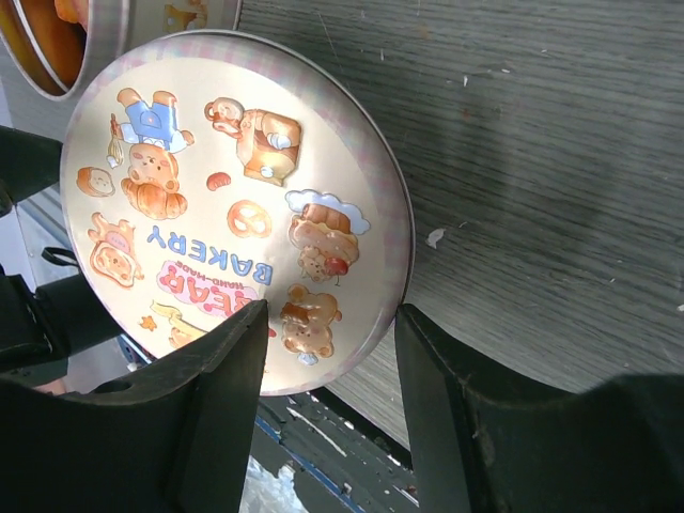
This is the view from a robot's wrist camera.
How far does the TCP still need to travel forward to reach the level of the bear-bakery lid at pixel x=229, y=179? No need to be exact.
2 cm
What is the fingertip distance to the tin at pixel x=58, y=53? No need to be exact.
21 cm
